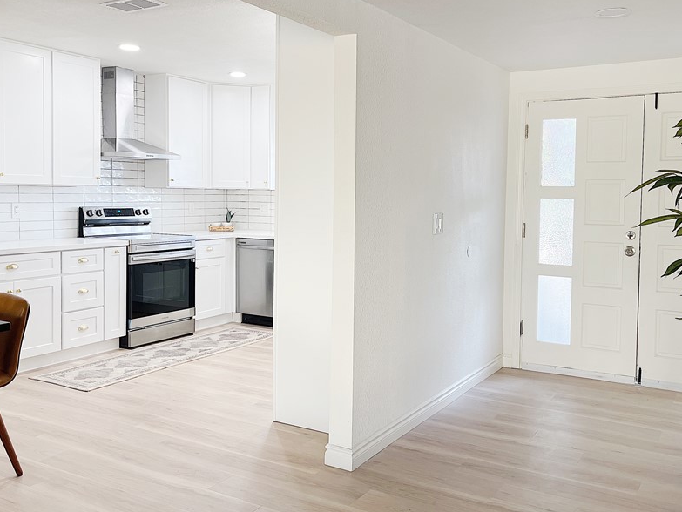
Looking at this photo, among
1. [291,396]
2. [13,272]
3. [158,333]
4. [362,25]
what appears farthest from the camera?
[158,333]

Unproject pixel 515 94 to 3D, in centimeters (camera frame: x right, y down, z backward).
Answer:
(138, -128, -525)

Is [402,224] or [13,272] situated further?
[13,272]

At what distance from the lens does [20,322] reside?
3258 mm

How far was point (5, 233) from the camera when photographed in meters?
5.39

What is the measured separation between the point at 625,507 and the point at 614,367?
7.15 feet

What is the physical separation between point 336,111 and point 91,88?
3130 millimetres

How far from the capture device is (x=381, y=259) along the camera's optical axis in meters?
3.60

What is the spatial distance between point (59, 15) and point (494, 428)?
12.1ft

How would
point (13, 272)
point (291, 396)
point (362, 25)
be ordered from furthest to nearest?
point (13, 272) > point (291, 396) > point (362, 25)

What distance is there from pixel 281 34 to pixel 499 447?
263cm

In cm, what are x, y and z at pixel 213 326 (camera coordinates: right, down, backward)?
(-127, 70, -678)

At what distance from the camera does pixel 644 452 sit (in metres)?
3.67

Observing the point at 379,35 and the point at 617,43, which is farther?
the point at 617,43

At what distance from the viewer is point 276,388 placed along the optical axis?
4.07 m

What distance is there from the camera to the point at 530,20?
362cm

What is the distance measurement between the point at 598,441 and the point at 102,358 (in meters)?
3.79

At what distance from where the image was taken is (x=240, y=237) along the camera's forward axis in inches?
266

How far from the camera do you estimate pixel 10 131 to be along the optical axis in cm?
501

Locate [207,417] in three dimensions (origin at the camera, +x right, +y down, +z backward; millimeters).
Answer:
(-809, 979, -4143)

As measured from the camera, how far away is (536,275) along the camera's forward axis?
17.4ft

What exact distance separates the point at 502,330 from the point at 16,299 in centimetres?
363

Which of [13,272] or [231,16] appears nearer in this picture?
[231,16]
